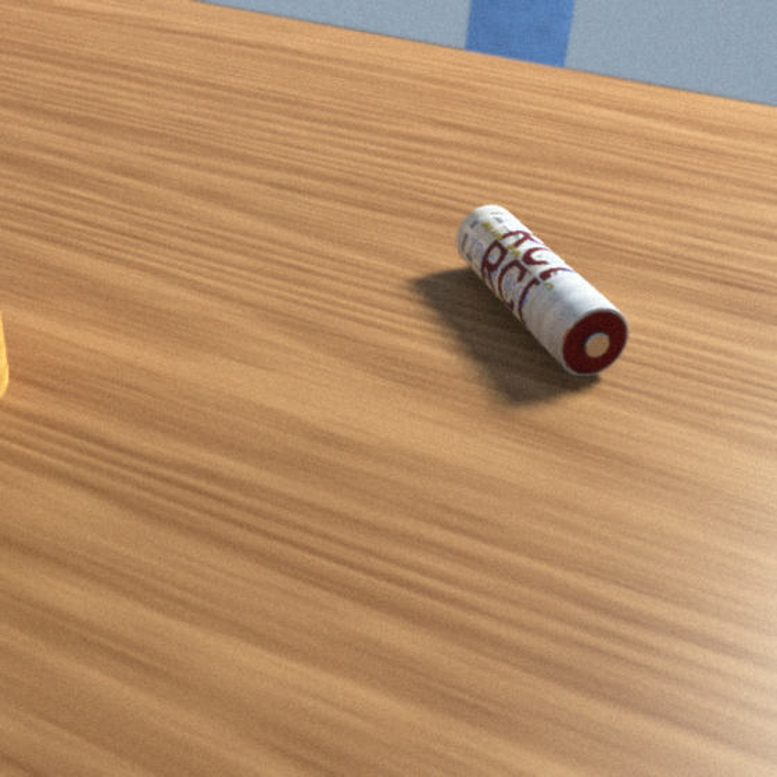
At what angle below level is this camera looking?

Around 31 degrees

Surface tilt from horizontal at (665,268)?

Around 0 degrees

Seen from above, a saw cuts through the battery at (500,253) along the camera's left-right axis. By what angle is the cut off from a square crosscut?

Around 21 degrees

